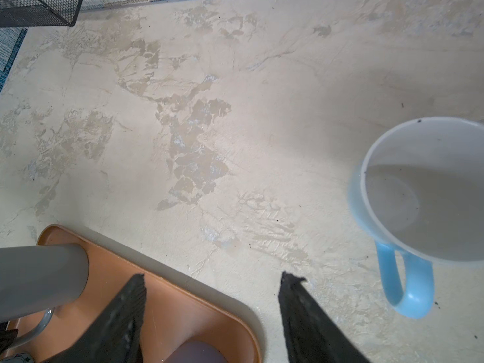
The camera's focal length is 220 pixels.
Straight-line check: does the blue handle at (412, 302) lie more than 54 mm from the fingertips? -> yes
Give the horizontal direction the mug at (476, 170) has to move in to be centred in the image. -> left
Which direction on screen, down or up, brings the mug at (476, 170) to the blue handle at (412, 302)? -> down
